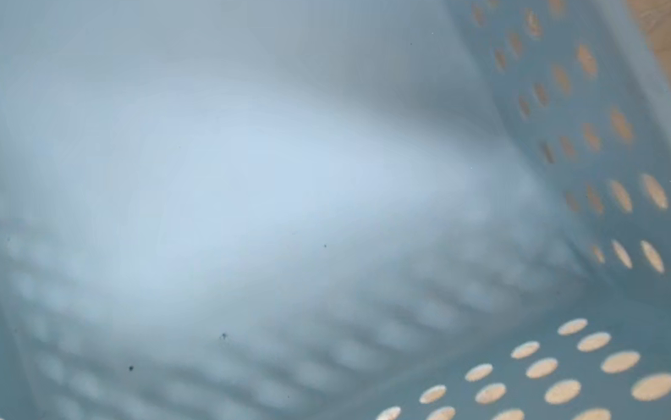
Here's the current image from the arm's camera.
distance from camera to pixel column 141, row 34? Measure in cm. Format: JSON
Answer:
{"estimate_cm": 21.2}
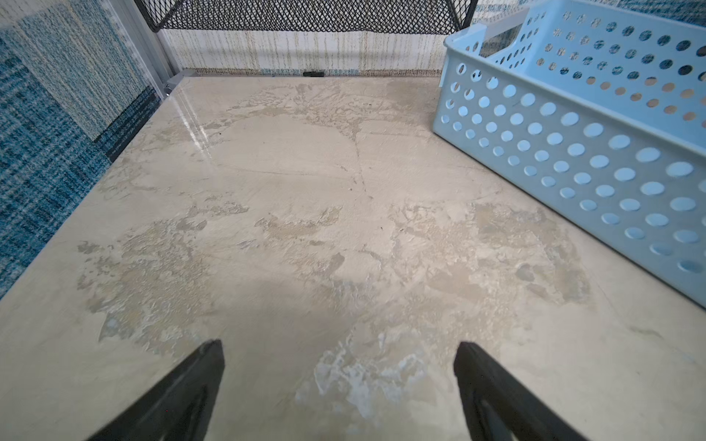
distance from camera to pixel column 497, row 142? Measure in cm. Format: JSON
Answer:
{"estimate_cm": 22.3}
